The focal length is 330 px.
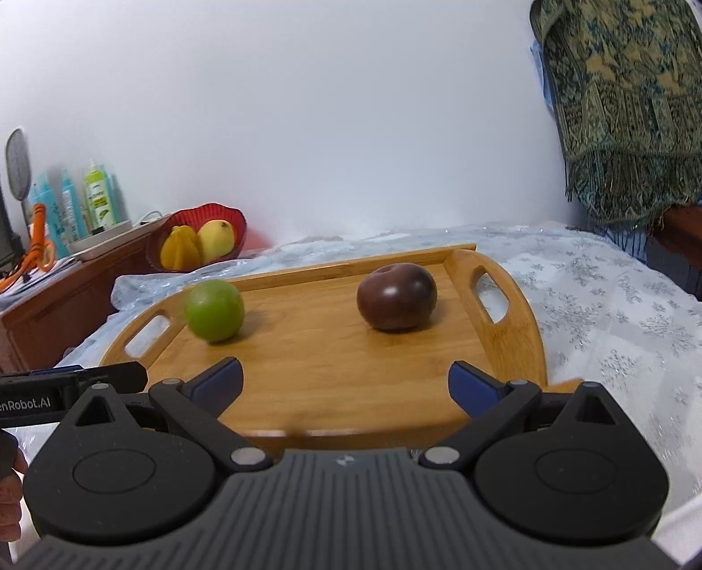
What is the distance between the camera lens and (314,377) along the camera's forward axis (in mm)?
234

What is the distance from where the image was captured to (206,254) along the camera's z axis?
0.565m

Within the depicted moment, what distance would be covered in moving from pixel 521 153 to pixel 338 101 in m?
0.409

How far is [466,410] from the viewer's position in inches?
4.50

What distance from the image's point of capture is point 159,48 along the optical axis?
584 mm

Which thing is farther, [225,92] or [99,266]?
[225,92]

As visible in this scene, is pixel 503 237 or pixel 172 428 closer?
pixel 172 428

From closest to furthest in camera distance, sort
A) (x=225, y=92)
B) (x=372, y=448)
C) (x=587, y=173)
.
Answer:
(x=372, y=448), (x=587, y=173), (x=225, y=92)

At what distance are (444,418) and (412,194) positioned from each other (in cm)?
59.7

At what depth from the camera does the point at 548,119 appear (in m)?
0.567

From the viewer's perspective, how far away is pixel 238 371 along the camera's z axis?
123 millimetres

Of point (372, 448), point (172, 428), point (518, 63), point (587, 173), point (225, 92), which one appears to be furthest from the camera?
point (225, 92)

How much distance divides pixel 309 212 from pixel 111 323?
18.72 inches

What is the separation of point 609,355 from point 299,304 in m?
0.297

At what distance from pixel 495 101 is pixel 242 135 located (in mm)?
565

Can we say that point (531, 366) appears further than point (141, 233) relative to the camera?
No

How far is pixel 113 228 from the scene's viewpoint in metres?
0.546

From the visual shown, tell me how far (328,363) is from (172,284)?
367 millimetres

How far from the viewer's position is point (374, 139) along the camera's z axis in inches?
25.47

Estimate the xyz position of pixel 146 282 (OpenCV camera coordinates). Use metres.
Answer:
(-0.346, -0.003, 0.487)

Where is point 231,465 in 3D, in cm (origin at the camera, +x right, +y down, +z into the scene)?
(-2.3, 3.5, 5.4)

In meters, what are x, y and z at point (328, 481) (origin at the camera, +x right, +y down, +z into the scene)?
(-0.004, 0.034, 0.050)

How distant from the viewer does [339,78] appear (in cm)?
60.0
